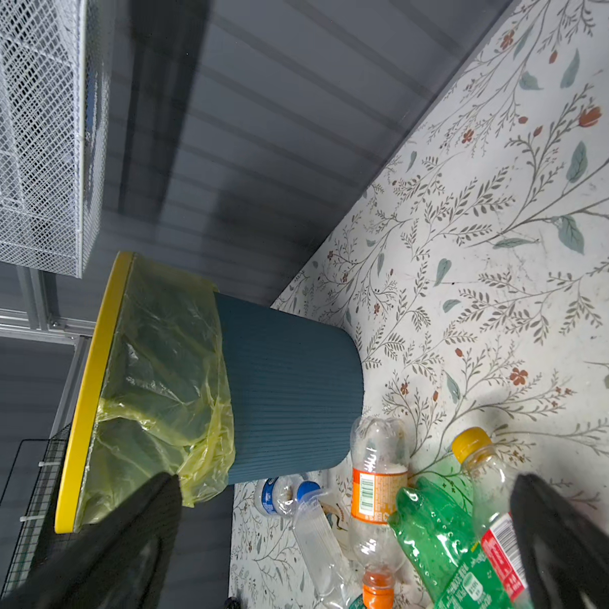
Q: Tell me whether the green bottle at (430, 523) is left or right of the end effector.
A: right
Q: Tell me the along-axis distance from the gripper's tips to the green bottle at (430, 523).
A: 0.110 m
